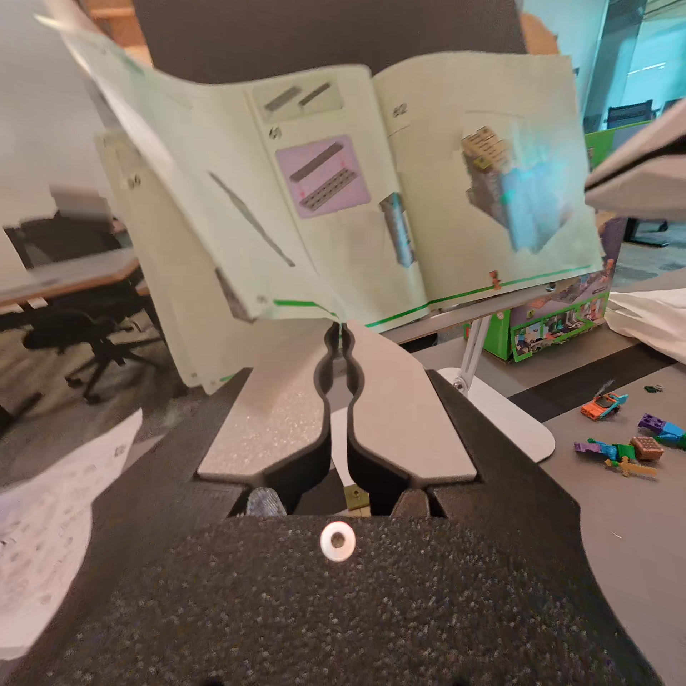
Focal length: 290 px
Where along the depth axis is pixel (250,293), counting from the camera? 8.2 centimetres.
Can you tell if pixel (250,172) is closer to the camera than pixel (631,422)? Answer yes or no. Yes.
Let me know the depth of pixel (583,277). 40.2 centimetres.
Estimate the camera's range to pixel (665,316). 40.3 centimetres.
